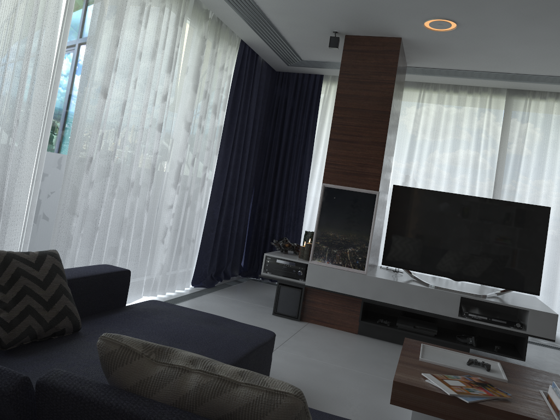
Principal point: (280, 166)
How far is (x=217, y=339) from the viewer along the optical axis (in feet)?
7.55

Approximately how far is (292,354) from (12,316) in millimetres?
1969

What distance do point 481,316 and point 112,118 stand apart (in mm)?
3103

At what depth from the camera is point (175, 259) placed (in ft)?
14.4

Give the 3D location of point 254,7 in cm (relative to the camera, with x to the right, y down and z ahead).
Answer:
(-22, -132, 402)

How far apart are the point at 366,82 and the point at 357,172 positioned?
0.79m

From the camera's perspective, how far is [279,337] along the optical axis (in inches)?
142

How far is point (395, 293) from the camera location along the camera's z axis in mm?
3913

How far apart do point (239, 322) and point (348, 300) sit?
61.8 inches

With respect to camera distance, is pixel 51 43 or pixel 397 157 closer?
pixel 51 43

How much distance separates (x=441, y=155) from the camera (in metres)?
5.40

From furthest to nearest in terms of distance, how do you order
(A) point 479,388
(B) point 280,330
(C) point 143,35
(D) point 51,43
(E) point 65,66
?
1. (B) point 280,330
2. (C) point 143,35
3. (E) point 65,66
4. (D) point 51,43
5. (A) point 479,388

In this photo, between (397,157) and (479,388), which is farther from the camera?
(397,157)

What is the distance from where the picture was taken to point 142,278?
3921mm

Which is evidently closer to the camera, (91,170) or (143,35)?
(91,170)

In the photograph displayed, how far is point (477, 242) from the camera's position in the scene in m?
3.95

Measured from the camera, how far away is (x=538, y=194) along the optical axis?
501cm

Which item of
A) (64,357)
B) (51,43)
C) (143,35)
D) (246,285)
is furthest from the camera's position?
(246,285)

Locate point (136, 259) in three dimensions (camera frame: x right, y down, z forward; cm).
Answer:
(-112, 72, 377)

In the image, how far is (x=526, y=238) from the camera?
12.6 ft

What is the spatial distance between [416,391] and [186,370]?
141cm

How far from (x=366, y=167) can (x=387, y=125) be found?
0.40 metres

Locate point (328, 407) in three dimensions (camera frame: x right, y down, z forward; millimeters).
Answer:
(254, 1247, 2502)
